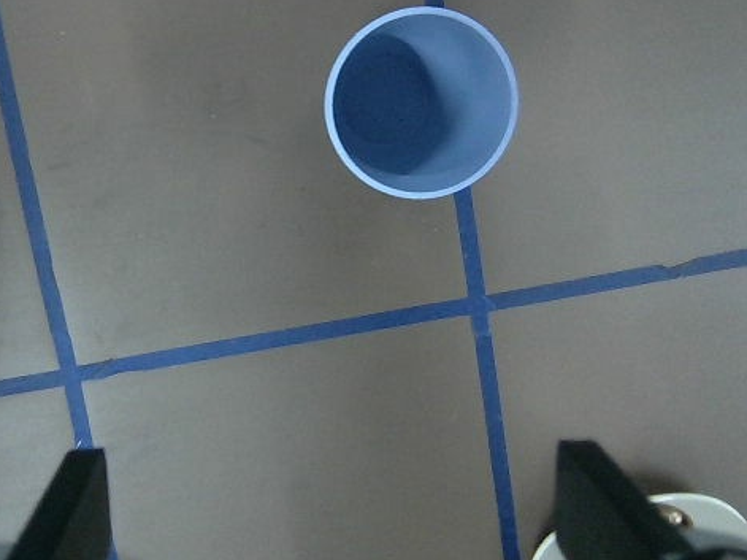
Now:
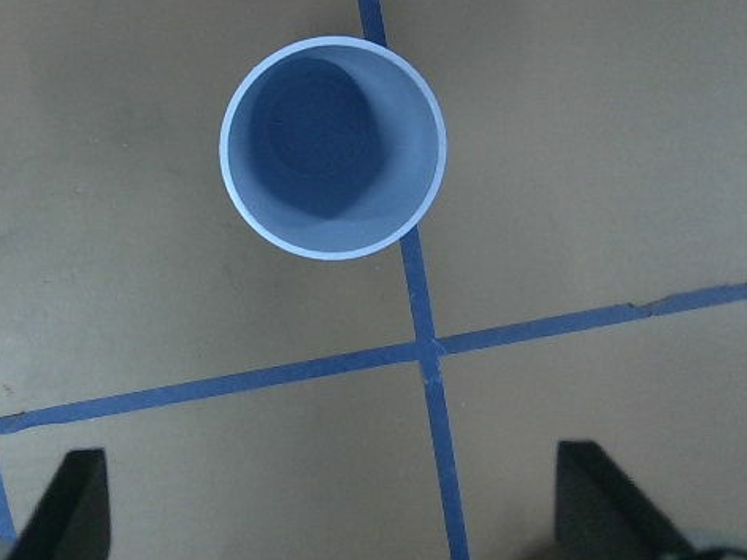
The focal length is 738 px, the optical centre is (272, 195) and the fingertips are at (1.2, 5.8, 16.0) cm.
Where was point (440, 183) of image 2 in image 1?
[510, 138]
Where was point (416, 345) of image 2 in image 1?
[468, 301]
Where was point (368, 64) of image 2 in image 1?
[443, 36]
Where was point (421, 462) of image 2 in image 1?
[470, 409]
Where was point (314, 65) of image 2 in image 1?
[391, 43]
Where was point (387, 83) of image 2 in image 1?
[458, 53]
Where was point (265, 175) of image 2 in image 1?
[344, 140]
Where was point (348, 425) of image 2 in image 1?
[404, 375]
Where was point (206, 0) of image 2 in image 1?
out of view
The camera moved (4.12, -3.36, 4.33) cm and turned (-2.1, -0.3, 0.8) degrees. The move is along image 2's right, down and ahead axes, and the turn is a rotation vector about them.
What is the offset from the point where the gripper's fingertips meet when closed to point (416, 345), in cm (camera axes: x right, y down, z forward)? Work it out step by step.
In image 1: (468, 301)
Lens distortion: small
Without the rotation = (468, 301) rotated by (2.1, 0.3, -0.8) degrees = (473, 271)
Shift in y = 271 - 345 = -74 px
Pixels from centre = 271 - 195 = 76 px
Depth = (focal length * move down - pixels from centre * move ahead) / shift = (738 * (-3.36) - 76 * 4.33) / (-74) = (-2479.68 - 329.08) / (-74) = -2808.76 / (-74) = 38.0 cm
Right of the camera = (x - centre x) * depth / focal length = (416 - 272) * 38.0 / 738 = 7.4 cm
Down from the camera = (y - centre y) * depth / focal length = (345 - 195) * 38.0 / 738 = 7.7 cm
Offset = (right, down, depth) - fingertips = (7.4, 7.7, 38.0) - (1.2, 5.8, 16.0) = (6.2, 1.9, 22.0) cm
Between the fingers? no
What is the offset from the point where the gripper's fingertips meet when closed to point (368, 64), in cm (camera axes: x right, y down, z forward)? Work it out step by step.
In image 1: (443, 36)
Lens distortion: small
Without the rotation = (443, 36) rotated by (2.1, 0.3, -0.8) degrees = (446, 5)
Shift in x = 446 - 368 = 78 px
Pixels from centre = 446 - 272 = 174 px
Depth = (focal length * move right - pixels from centre * move ahead) / shift = (738 * 4.12 - 174 * 4.33) / 78 = (3040.56 - 753.42) / 78 = 2287.14 / 78 = 29.3 cm
Right of the camera = (x - centre x) * depth / focal length = (368 - 272) * 29.3 / 738 = 3.8 cm
Down from the camera = (y - centre y) * depth / focal length = (64 - 195) * 29.3 / 738 = -5.2 cm
Offset = (right, down, depth) - fingertips = (3.8, -5.2, 29.3) - (1.2, 5.8, 16.0) = (2.6, -11.0, 13.3) cm
Between the fingers? no
